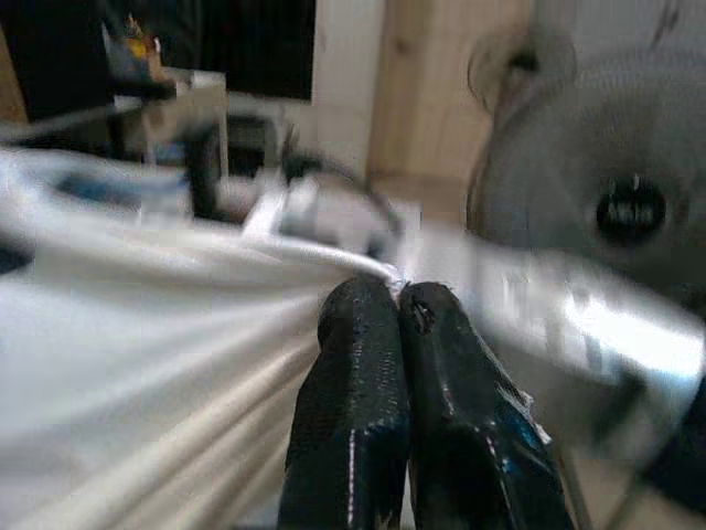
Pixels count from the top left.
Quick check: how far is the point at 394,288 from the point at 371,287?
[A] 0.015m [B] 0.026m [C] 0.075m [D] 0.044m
A
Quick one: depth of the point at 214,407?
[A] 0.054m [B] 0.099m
B
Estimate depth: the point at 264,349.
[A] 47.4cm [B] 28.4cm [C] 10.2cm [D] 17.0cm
C
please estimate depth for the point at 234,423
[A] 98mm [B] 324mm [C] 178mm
A
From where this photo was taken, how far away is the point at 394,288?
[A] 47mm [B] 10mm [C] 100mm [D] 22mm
C
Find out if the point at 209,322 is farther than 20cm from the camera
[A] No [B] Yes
A
